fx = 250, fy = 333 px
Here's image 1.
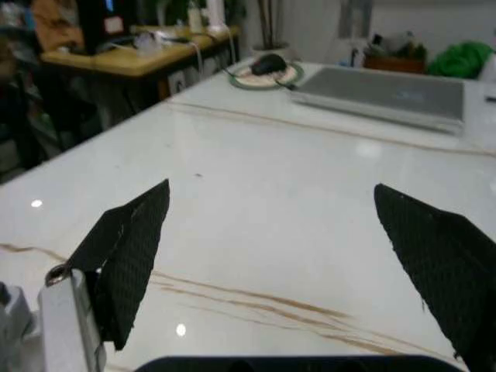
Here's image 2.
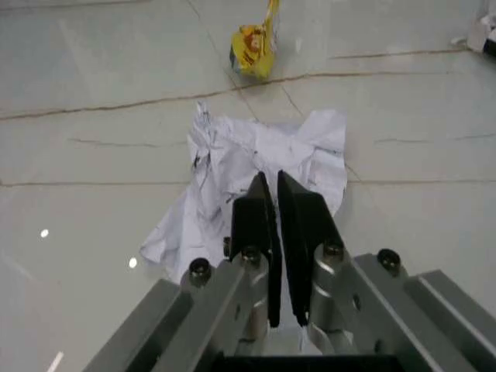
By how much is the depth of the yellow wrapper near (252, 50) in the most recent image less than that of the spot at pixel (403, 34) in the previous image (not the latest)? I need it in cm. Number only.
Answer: 153.6
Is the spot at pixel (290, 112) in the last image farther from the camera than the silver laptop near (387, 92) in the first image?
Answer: No.
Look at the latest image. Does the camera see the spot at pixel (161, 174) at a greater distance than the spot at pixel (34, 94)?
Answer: No.
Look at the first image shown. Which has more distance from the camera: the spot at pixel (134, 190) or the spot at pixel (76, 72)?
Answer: spot at pixel (76, 72)
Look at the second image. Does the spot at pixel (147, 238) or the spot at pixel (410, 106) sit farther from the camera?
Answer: spot at pixel (410, 106)
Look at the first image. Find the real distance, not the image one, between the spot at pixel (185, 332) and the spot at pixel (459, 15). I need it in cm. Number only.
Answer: 222.4
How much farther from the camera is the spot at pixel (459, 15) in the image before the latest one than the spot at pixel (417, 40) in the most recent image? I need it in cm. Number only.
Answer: 133.3
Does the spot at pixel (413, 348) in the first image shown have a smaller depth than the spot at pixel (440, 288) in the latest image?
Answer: No.
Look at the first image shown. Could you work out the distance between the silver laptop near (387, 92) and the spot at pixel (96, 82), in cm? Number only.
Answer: 135.5
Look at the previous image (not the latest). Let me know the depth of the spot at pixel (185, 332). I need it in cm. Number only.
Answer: 22.3
